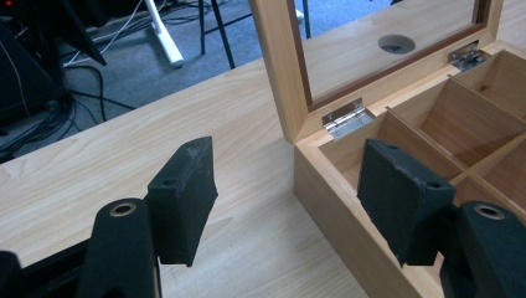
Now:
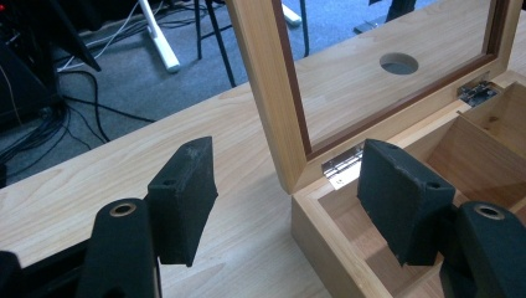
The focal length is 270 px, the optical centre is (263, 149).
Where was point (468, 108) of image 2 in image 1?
[458, 72]
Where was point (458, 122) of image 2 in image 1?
[449, 84]
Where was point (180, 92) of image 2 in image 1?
[184, 86]
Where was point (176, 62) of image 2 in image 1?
[180, 57]
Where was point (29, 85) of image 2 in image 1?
[36, 77]
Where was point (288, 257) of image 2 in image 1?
[290, 212]
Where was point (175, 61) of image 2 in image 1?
[179, 56]
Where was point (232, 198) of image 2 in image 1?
[238, 162]
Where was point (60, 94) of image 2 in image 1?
[66, 88]
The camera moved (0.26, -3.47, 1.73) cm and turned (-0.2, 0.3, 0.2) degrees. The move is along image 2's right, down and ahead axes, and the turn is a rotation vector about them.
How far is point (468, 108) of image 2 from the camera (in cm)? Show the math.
In image 1: (458, 72)
Lens distortion: small
Corrected for the turn = (458, 72) rotated by (0.2, -0.3, -0.2) degrees = (456, 71)
Disparity in y = 71 - 108 = -37 px
Pixels from centre = 71 - 149 = -78 px
Depth = (focal length * move down - pixels from centre * move ahead) / disparity = (270 * (-3.47) - (-78) * 1.73) / (-37) = (-936.9 - (-134.94)) / (-37) = -801.96 / (-37) = 21.7 cm
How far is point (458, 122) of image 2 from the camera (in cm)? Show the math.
In image 1: (449, 84)
Lens distortion: small
Corrected for the turn = (449, 84) rotated by (0.2, -0.3, -0.2) degrees = (447, 83)
Disparity in y = 83 - 122 = -39 px
Pixels from centre = 83 - 149 = -66 px
Depth = (focal length * move down - pixels from centre * move ahead) / disparity = (270 * (-3.47) - (-66) * 1.73) / (-39) = (-936.9 - (-114.18)) / (-39) = -822.72 / (-39) = 21.1 cm
